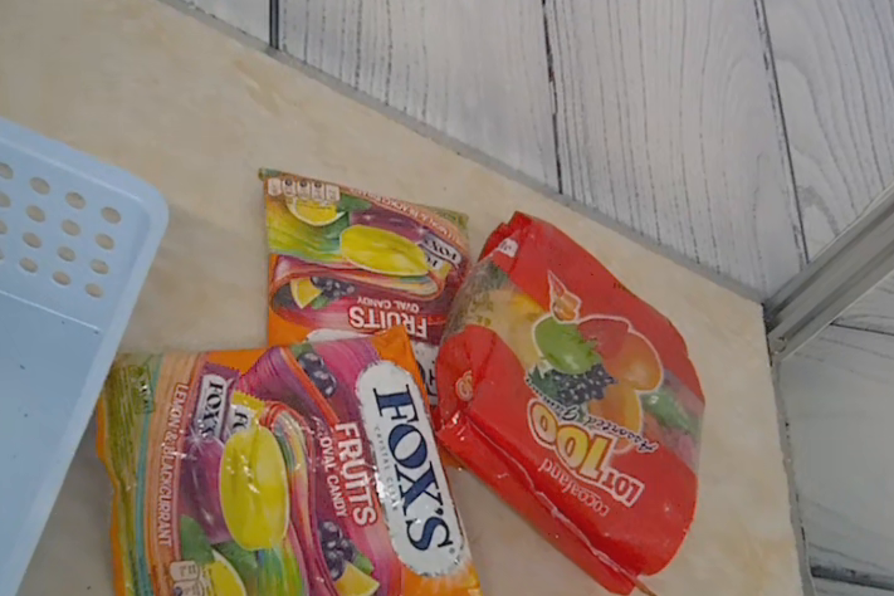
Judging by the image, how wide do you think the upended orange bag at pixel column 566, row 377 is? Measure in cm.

approx. 14.8 cm

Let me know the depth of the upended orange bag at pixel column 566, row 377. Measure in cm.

approx. 41.6 cm

